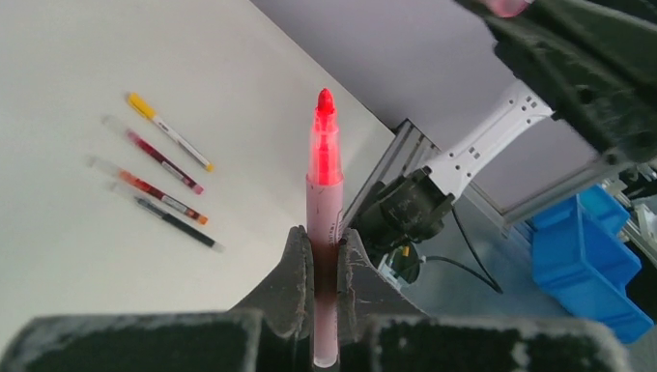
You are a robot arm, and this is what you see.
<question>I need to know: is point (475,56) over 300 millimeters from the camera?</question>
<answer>Yes.</answer>
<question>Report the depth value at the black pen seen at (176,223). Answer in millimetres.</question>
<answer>485 millimeters.</answer>
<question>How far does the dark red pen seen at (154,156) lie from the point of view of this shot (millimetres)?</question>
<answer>514 millimeters.</answer>
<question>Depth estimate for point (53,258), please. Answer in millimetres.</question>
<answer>405 millimeters.</answer>
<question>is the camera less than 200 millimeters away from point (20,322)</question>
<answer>No.</answer>
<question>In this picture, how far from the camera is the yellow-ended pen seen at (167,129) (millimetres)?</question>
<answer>538 millimeters.</answer>
